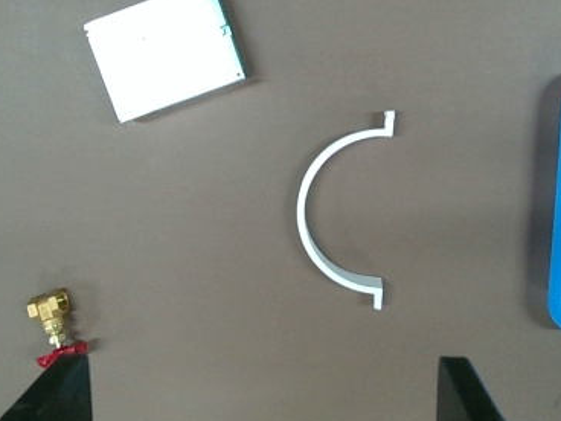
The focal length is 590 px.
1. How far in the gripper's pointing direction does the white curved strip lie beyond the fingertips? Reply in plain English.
16.9 inches along the approach axis.
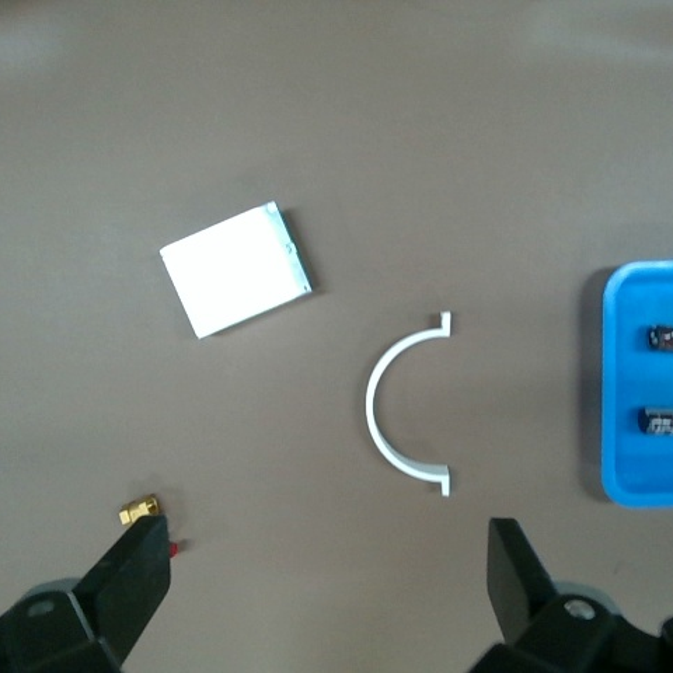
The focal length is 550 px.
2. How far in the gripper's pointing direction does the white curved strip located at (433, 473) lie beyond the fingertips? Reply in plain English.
16.7 inches along the approach axis.
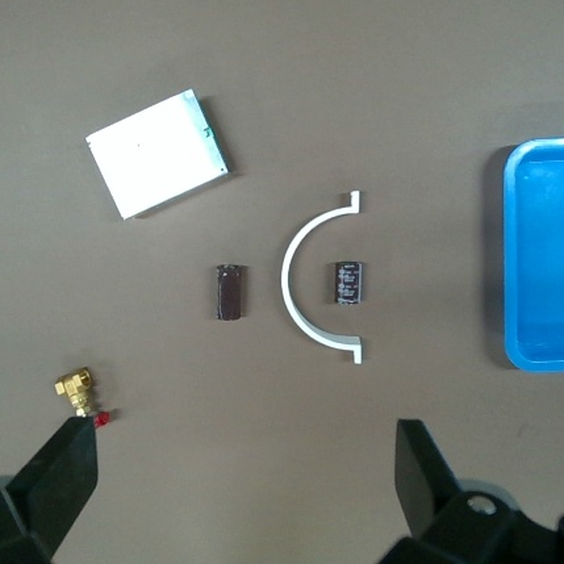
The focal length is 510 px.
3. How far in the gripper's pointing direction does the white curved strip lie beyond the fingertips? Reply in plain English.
16.8 inches along the approach axis.
